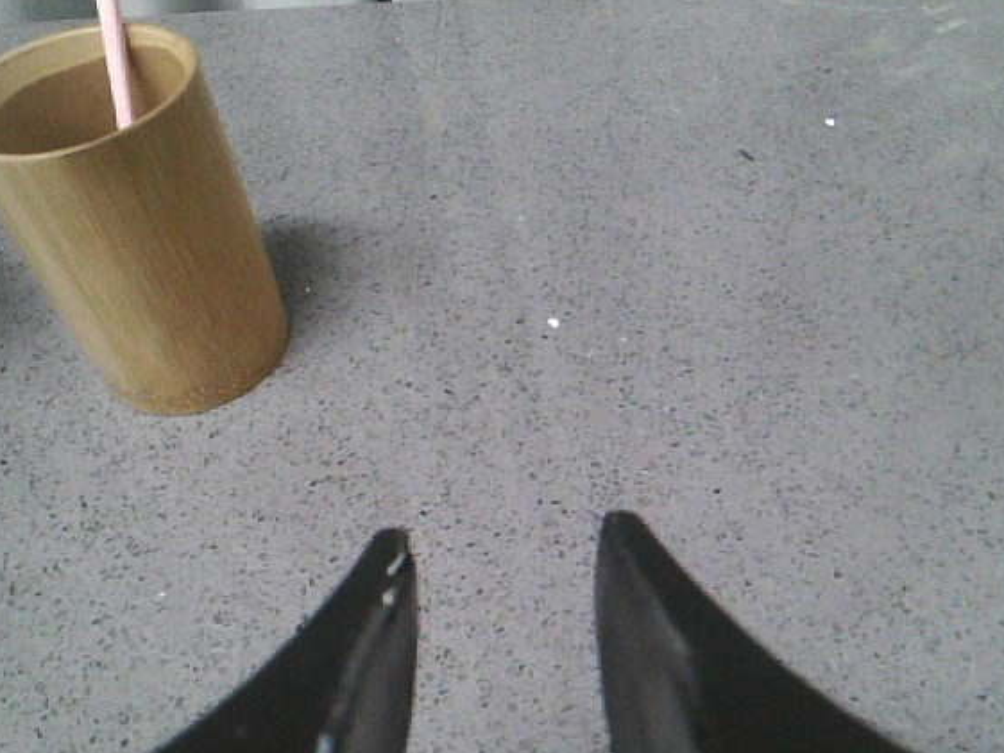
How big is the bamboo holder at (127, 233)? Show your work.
True span ≈ 14.7 cm
Opposite edges: (45, 39), (226, 402)
Span in the image = √((226 - 45)² + (402 - 39)²) = 406 px
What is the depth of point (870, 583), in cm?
29.4
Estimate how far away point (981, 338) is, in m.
0.362
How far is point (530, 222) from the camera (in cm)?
43.0
